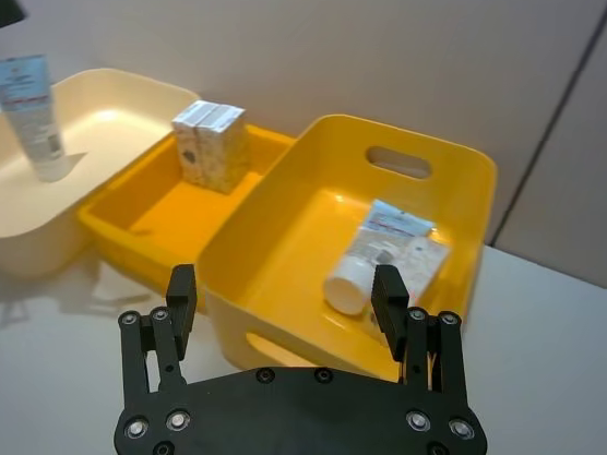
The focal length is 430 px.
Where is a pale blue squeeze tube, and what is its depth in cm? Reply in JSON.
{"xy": [15, 81], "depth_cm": 52.2}
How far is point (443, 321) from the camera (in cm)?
14.4
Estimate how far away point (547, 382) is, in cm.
38.9
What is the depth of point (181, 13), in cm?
56.9
